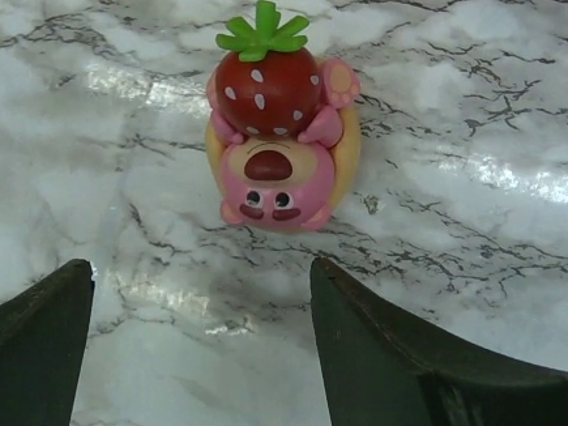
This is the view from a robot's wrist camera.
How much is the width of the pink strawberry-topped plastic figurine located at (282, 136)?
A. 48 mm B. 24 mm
A. 48 mm
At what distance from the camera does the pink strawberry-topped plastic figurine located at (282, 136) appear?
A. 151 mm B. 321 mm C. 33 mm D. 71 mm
A. 151 mm
